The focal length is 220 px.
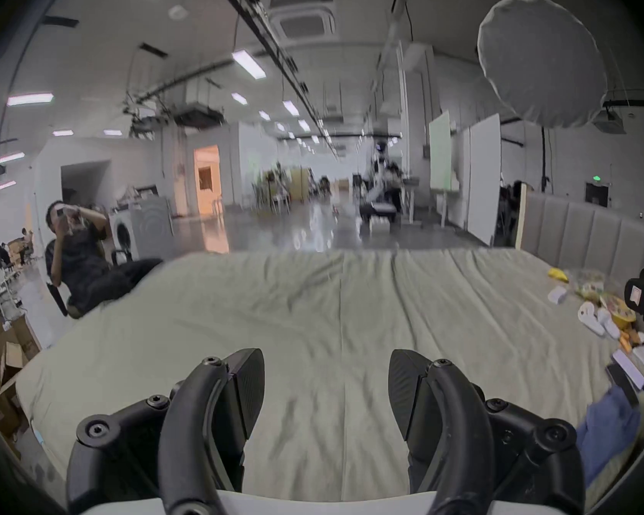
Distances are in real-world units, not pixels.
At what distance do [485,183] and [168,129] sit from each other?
8.239 meters

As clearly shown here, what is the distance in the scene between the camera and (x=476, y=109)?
15.001 feet

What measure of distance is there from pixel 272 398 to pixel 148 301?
58.7 centimetres

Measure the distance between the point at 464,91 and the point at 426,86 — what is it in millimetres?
1597

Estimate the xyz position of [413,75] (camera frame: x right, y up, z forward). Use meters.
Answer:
(2.423, 4.875, 4.161)

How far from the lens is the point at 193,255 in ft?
3.443

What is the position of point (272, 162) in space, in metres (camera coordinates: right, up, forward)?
(-1.704, 3.236, 6.852)

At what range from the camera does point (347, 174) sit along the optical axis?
6692mm

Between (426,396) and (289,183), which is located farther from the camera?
(289,183)

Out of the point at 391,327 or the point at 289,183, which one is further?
the point at 289,183

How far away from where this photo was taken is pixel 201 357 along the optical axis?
384 millimetres

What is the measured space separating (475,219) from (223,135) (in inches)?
276.08

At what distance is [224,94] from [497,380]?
8.254m

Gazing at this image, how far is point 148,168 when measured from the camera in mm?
5050

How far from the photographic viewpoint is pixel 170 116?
448.4 centimetres

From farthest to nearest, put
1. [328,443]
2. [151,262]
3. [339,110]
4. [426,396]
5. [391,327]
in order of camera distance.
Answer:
[339,110]
[151,262]
[391,327]
[328,443]
[426,396]

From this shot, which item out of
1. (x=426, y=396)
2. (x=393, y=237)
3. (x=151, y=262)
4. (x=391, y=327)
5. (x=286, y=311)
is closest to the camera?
(x=426, y=396)

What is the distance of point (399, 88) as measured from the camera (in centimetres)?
510.1

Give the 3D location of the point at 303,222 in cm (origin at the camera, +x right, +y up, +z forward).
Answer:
(-37.3, 72.7, 445.3)

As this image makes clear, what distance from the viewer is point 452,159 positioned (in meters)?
3.302

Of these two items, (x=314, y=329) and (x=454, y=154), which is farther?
(x=454, y=154)

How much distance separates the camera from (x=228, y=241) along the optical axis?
3.468m

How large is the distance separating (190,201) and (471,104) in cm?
953.9
